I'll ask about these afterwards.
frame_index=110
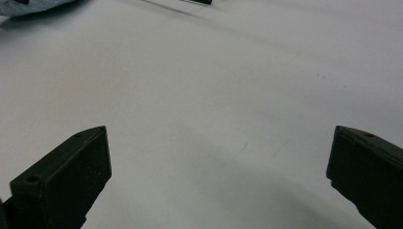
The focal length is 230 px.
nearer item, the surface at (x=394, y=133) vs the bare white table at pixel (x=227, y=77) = the surface at (x=394, y=133)
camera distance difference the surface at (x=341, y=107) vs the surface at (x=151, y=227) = 2.4 cm
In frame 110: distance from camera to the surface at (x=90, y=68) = 23.9 cm
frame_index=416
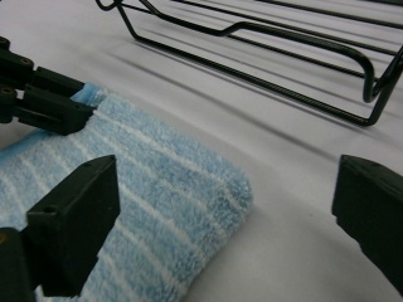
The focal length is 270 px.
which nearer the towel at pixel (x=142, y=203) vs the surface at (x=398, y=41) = the towel at pixel (x=142, y=203)
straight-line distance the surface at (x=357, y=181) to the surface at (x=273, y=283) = 6.0 cm
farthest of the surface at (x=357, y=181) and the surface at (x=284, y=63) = the surface at (x=284, y=63)
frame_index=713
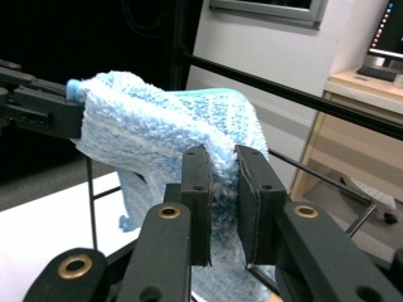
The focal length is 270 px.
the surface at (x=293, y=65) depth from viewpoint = 128.2 cm
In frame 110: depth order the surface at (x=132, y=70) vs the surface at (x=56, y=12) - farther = the surface at (x=56, y=12)
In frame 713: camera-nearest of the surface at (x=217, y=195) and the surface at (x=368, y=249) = the surface at (x=217, y=195)
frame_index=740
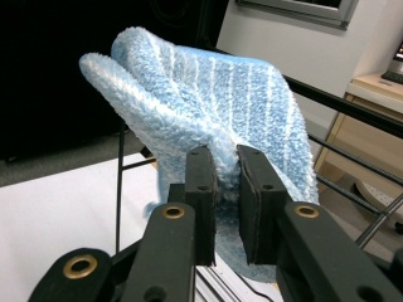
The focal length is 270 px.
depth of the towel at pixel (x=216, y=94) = 17.1 cm
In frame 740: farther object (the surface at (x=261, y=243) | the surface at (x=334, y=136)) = the surface at (x=334, y=136)
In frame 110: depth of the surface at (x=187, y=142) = 15.9 cm
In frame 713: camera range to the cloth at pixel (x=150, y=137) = 13.3 cm
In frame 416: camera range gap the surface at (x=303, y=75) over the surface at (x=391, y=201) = 10.4 cm
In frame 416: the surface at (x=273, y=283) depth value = 11.4 cm
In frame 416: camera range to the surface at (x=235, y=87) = 18.1 cm
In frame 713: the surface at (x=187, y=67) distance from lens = 145.7 cm
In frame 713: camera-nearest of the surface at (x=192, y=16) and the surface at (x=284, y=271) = the surface at (x=284, y=271)
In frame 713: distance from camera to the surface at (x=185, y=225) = 6.3 cm
